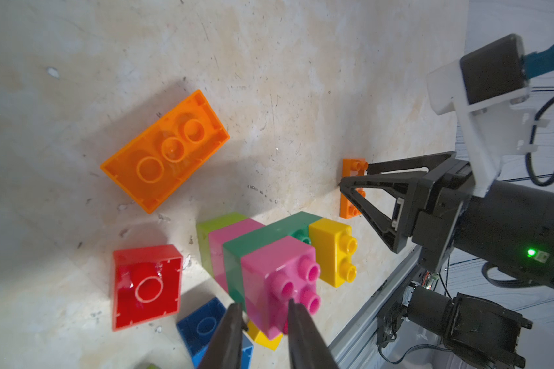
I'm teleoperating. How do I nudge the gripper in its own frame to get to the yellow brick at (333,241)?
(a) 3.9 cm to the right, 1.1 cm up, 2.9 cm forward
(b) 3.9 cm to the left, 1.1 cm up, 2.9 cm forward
(a)
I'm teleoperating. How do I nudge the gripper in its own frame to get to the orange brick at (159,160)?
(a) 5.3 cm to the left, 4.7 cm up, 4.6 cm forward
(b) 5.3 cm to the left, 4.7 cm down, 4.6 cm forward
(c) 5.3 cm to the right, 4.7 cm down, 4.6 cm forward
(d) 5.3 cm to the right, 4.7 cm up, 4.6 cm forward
(a)
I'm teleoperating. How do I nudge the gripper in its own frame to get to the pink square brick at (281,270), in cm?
0.9 cm to the right, 1.8 cm up, 0.4 cm forward.
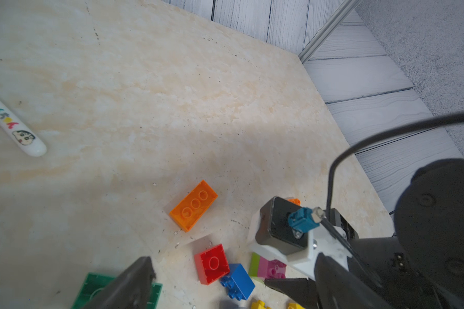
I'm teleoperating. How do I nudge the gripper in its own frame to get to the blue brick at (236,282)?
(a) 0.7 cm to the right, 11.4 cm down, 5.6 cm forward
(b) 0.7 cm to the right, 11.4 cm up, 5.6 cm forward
(a)
